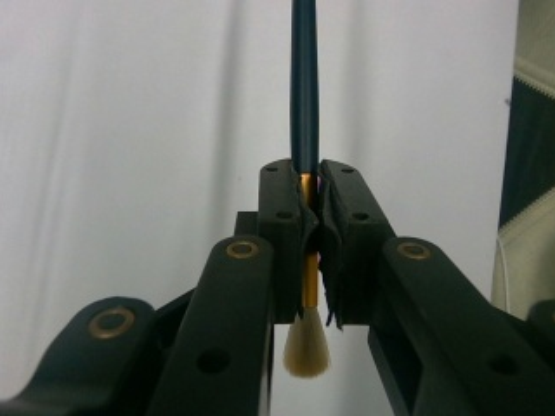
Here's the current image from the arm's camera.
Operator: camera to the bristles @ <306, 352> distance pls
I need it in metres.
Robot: 0.096
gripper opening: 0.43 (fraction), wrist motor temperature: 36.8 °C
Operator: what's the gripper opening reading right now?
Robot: the gripper opening reads 0.43 as a fraction.
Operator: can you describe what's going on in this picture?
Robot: a black gripper is holding a brush with a dark blue handle, a gold-coloured metal part and pale bristles pointing down. behind it is a mostly plain white surface with some soft folds, and there's something beige and dark green along the right edge.
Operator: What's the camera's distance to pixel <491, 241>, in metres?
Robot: 0.189
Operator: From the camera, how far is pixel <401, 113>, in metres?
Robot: 0.191
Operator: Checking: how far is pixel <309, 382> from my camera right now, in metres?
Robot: 0.177
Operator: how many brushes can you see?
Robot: there's just one brush.
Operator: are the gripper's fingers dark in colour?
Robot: yes, they're black
